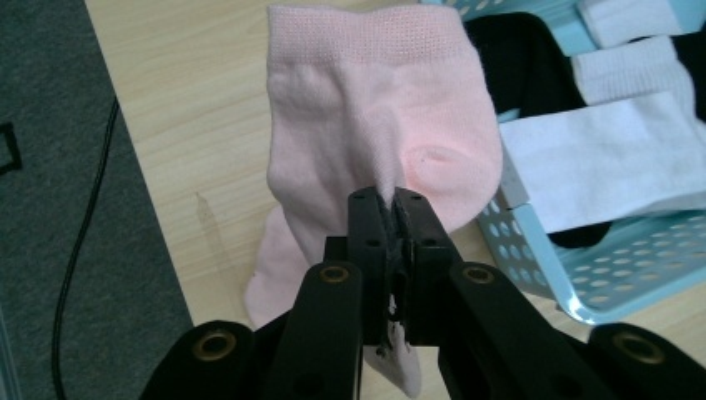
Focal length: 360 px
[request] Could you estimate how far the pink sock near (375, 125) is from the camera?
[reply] 12.2 cm
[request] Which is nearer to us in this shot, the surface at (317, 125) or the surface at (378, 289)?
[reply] the surface at (378, 289)
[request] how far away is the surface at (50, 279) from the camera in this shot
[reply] 83.6 cm
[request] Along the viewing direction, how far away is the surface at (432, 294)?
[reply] 8.0 cm
